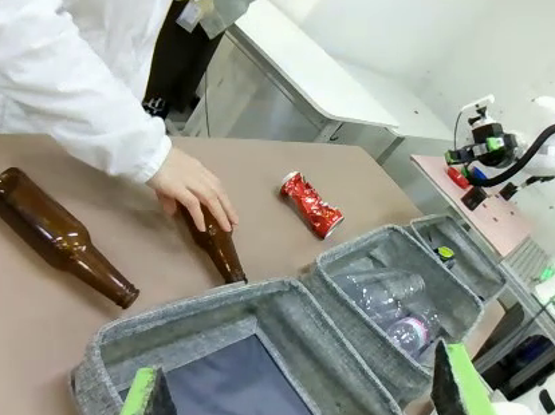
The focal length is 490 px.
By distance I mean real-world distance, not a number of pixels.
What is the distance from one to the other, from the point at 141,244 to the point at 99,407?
262 millimetres

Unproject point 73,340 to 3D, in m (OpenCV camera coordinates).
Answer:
(-0.196, 0.125, 0.424)

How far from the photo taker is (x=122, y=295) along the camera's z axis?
1.516 ft

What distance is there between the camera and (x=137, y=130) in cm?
53.1

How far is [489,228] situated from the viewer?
2.147 meters

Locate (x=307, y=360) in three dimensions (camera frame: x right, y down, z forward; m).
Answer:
(0.036, 0.181, 0.554)

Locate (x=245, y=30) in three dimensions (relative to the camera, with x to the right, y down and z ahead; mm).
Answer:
(-114, -646, 1687)

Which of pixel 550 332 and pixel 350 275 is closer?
pixel 350 275

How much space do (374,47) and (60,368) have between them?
115.79 inches

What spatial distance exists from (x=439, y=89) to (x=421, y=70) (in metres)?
0.385

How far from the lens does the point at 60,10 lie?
486 millimetres

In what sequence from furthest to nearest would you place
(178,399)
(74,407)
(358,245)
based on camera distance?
(358,245)
(178,399)
(74,407)

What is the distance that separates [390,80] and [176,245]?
9.593 feet

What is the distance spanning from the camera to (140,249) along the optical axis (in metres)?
0.567

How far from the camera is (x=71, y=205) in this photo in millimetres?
550

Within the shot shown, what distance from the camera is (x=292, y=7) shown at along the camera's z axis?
7.637 ft

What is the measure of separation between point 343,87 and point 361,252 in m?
1.277

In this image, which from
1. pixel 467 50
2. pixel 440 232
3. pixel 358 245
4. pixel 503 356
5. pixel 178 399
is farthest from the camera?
pixel 467 50

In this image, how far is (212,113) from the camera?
257.6 cm

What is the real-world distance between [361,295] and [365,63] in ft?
8.502

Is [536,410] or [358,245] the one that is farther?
[536,410]

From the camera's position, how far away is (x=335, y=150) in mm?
1173

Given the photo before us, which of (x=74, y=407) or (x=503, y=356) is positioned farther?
(x=503, y=356)
